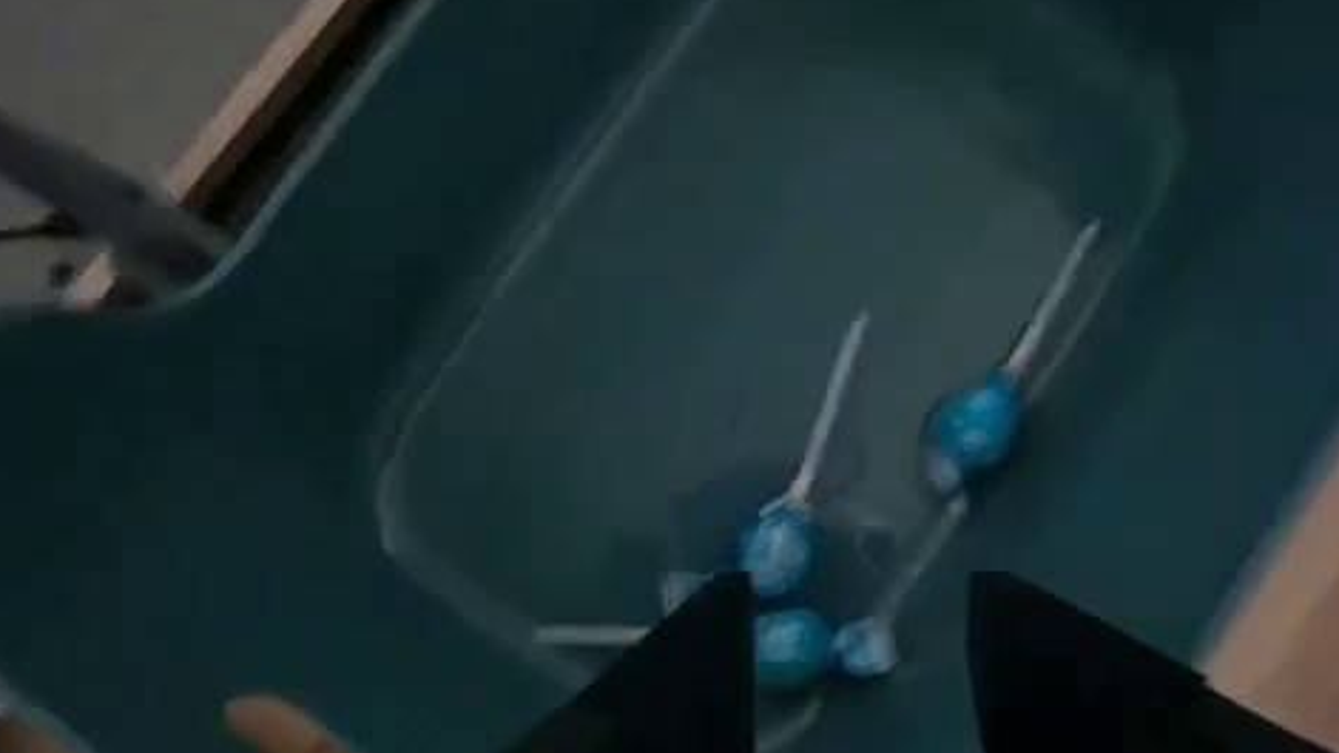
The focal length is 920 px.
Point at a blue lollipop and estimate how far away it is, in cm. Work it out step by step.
Location: (774, 549)
Opposite edges: (760, 595), (850, 325)
Span in pixels = sqrt((850 - 760)**2 + (595 - 325)**2) = 285 px
True span ~ 7.9 cm
Distance = focal length * true span / span in pixels = 920 * 7.9 / 285 = 25.5 cm
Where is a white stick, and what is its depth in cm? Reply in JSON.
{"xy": [1022, 356], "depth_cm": 25.6}
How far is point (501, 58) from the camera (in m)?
0.214
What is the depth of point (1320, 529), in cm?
25.7
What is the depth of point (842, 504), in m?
0.254
